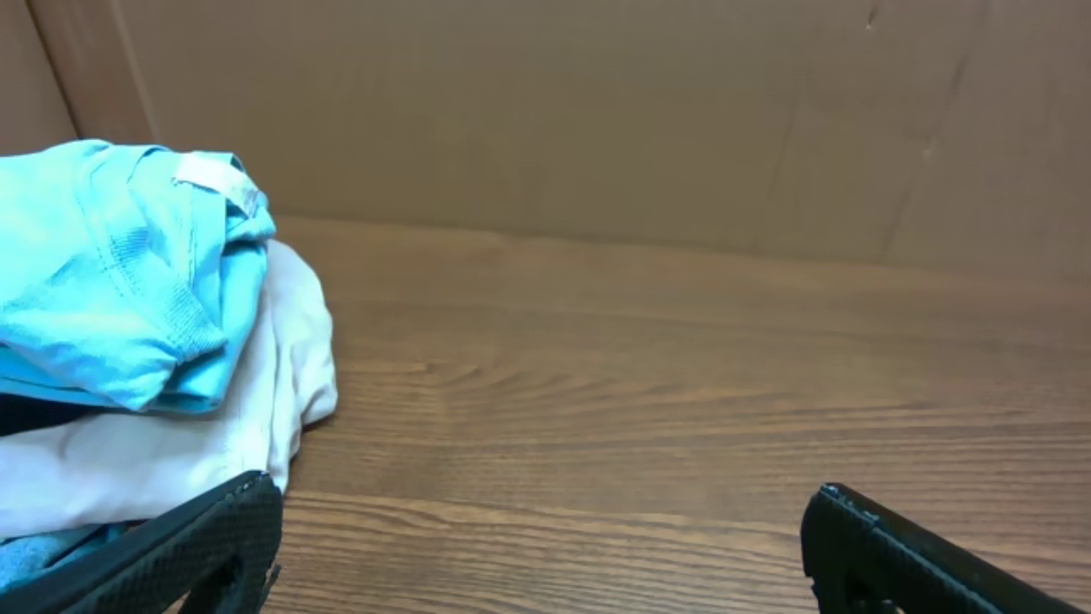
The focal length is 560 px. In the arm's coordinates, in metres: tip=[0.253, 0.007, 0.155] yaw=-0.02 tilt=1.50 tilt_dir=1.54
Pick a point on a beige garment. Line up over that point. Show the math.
Beige garment: at (207, 434)
Where the gripper would land: below the picture
Error right in the picture: about -0.154 m
Error up in the picture: about 0.135 m
Picture right, in the arm's axes = (cos(yaw), sin(yaw)) = (cos(-0.02), sin(-0.02)) = (1.000, -0.020)
Picture up, in the arm's axes = (-sin(yaw), cos(yaw)) = (0.020, 1.000)
Move = error right * picture right + error up * picture up = -0.154 * (1.000, -0.020) + 0.135 * (0.020, 1.000) = (-0.151, 0.138) m
Target = tip + move = (0.253, 0.007) + (-0.151, 0.138) = (0.102, 0.145) m
Length of the move = sqrt((-0.151)^2 + 0.138^2) = 0.205 m
Lined up to begin with (within 0.02 m)? 0.205 >= 0.02, so no
